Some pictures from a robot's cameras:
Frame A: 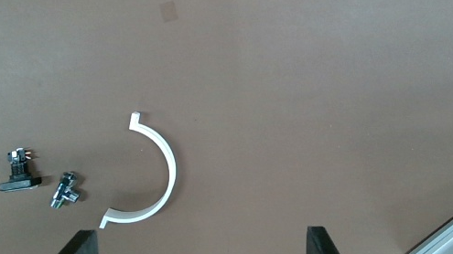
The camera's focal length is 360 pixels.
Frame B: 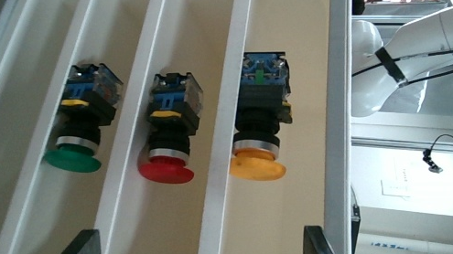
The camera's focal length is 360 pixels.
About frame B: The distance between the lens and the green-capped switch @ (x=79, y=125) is 0.252 m.
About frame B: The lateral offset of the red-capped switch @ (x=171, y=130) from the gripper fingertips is 0.028 m to the left.
